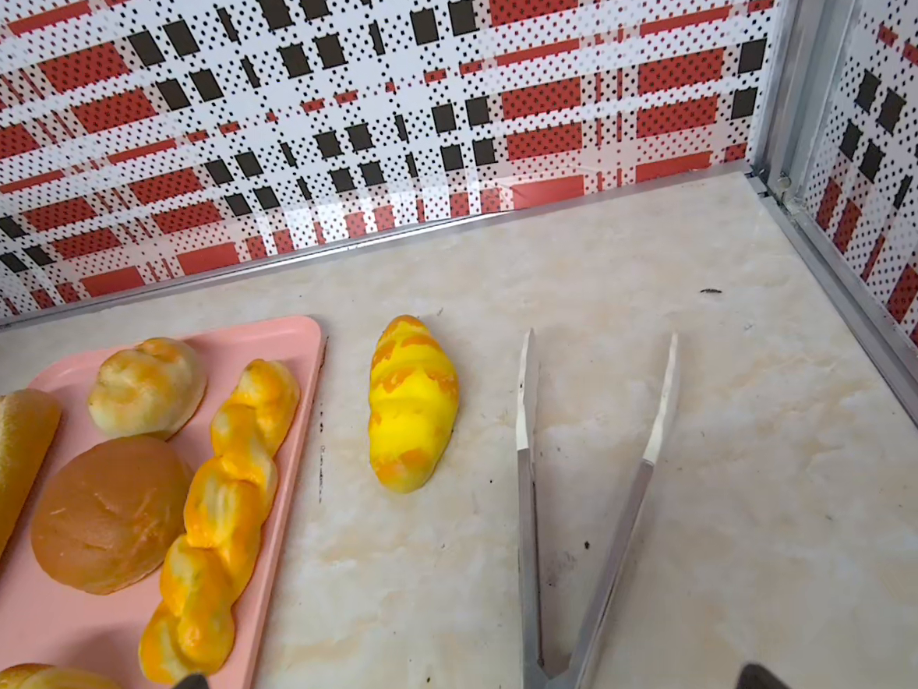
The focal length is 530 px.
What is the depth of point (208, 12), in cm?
39.5
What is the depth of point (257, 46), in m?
0.417
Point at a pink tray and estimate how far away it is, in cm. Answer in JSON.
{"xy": [39, 621], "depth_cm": 31.9}
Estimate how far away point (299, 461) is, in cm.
35.4
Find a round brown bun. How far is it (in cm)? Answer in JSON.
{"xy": [107, 524], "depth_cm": 29.7}
